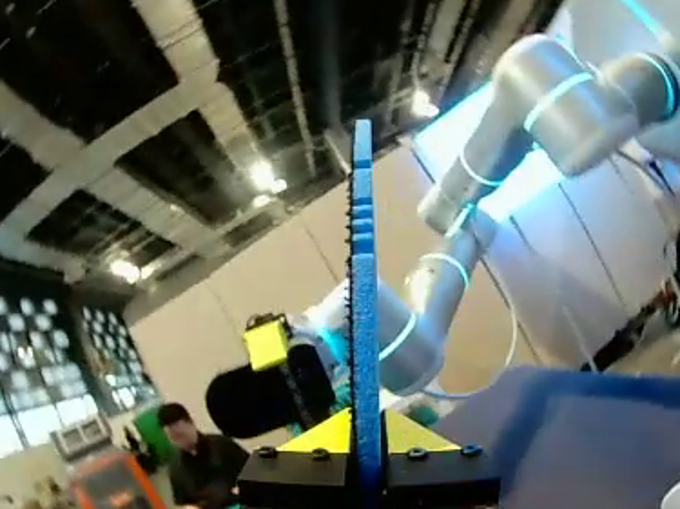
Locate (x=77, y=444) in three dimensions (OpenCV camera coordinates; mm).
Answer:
(-2411, 1667, 2532)

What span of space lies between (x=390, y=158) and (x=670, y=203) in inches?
85.99

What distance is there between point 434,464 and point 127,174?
658.8cm

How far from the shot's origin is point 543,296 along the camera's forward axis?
2124mm

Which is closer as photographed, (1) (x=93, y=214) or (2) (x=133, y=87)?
(2) (x=133, y=87)

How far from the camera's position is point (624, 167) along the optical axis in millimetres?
2221

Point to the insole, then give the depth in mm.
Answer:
(363, 274), 104 mm

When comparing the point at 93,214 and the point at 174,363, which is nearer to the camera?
the point at 174,363

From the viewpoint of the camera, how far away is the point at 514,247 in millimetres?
2179

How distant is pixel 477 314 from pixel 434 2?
5.066m

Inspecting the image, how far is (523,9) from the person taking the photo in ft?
15.849

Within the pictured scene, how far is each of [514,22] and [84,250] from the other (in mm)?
8781

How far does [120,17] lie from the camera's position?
11.774 feet

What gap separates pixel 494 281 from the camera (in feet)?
7.075

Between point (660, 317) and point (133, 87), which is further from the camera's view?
point (133, 87)

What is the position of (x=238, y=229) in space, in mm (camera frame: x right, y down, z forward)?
(-2058, -516, 7569)

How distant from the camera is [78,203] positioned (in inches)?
226.51

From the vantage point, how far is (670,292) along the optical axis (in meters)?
1.916
